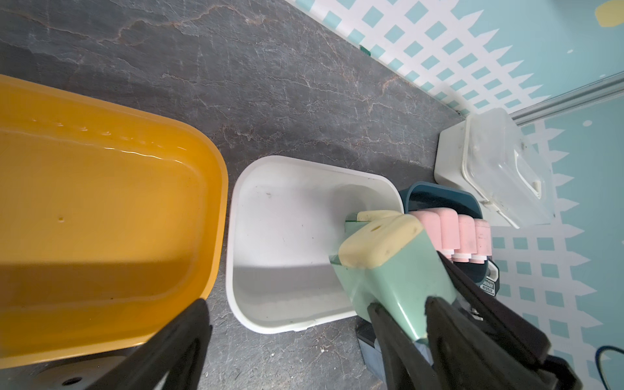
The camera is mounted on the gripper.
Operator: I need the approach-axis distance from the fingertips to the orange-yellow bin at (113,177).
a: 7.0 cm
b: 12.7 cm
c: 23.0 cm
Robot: b
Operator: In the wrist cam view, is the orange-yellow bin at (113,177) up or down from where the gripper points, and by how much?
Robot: up 0.4 cm
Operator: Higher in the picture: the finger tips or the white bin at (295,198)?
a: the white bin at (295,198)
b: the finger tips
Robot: a
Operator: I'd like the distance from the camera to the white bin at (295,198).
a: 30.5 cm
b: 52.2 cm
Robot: a
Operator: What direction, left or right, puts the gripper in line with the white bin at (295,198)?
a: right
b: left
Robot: b
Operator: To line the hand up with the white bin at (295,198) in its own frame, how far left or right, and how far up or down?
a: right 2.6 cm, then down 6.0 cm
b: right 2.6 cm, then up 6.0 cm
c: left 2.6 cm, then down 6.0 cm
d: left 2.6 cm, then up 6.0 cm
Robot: c
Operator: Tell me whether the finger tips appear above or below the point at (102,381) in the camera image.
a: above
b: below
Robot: a
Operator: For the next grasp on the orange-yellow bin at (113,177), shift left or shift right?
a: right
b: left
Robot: b
